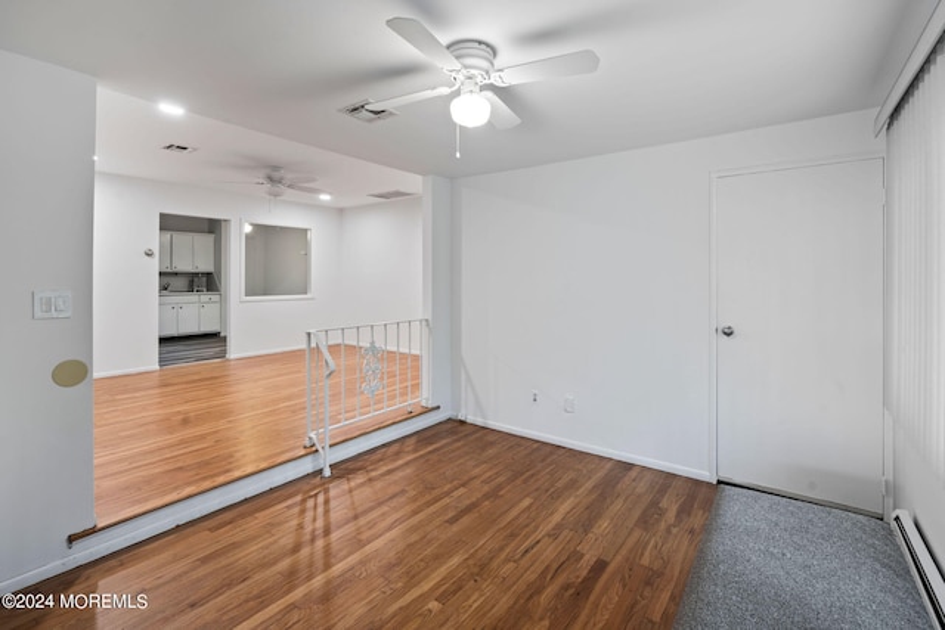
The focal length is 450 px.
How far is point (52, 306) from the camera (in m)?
2.098
